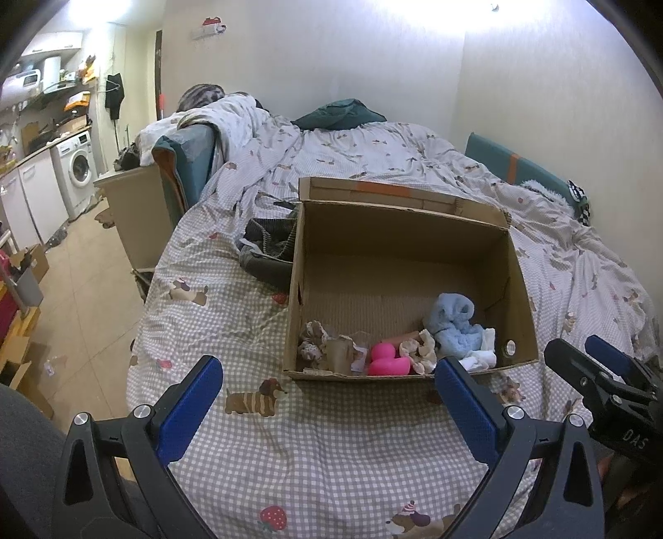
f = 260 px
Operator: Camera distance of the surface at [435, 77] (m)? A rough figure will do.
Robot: 1.26 m
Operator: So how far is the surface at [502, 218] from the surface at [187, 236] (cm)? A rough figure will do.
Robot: 55 cm
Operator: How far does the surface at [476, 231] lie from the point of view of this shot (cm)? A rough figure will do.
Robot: 29 cm
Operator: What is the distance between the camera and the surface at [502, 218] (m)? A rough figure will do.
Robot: 0.30 m
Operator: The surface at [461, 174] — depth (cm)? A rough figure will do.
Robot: 99 cm
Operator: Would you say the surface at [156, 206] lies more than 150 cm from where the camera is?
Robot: no
